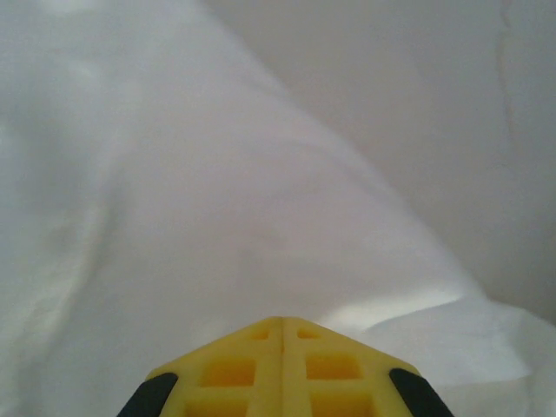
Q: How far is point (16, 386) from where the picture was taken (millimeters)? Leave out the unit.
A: 128
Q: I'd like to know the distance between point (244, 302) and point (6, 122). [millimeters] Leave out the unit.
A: 122
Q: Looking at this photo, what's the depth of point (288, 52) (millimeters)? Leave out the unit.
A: 168
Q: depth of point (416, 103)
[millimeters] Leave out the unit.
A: 183
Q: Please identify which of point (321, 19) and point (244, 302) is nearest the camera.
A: point (244, 302)
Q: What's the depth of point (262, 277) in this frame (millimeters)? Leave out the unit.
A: 151
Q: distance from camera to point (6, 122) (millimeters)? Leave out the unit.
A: 136
